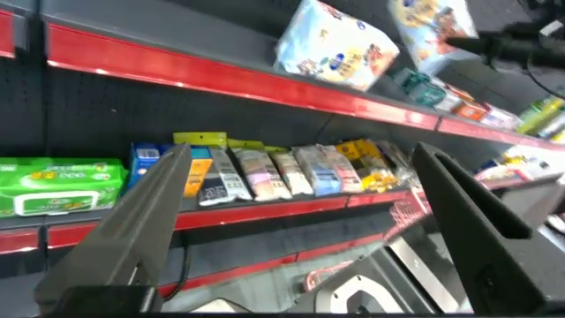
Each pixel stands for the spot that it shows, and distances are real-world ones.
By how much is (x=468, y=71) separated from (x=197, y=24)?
1.238 meters

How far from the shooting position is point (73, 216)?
594 millimetres

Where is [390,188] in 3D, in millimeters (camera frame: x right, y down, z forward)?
(474, 98, 1249)

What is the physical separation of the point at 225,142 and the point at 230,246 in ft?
1.628

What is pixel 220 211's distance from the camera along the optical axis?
2.448ft

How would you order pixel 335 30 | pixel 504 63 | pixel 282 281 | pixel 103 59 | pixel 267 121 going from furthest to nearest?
1. pixel 282 281
2. pixel 267 121
3. pixel 504 63
4. pixel 335 30
5. pixel 103 59

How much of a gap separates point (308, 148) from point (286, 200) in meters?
0.254

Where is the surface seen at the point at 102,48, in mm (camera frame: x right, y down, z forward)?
(-194, -128, 310)

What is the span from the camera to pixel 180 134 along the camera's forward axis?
0.803 metres

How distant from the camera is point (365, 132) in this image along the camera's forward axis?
4.173 ft

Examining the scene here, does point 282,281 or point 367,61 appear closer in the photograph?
point 367,61

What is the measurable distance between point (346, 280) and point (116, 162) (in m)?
0.498

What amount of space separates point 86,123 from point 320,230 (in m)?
1.133

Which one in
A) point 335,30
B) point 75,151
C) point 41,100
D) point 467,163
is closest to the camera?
point 335,30

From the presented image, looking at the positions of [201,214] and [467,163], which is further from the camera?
[467,163]

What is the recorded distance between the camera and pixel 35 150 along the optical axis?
65.6cm

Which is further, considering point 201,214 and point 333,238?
point 333,238

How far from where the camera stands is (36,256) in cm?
82.2

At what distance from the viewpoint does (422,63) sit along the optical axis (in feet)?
1.897

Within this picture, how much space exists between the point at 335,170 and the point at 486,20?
2.598 feet

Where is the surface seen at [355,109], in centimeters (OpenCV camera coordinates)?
(14.8, -11.4, 57.7)

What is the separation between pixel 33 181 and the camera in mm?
506

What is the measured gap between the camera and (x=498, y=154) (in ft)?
7.339
